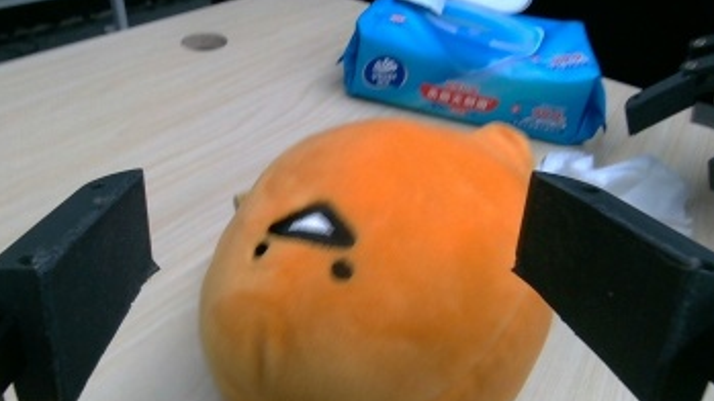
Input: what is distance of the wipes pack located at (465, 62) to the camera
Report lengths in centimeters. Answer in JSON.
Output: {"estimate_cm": 34.3}
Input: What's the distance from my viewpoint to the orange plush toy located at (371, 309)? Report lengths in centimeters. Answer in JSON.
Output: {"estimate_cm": 11.5}
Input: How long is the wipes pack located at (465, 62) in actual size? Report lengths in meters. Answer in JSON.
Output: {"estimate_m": 0.188}
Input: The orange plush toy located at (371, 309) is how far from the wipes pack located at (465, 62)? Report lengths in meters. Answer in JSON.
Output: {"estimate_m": 0.279}
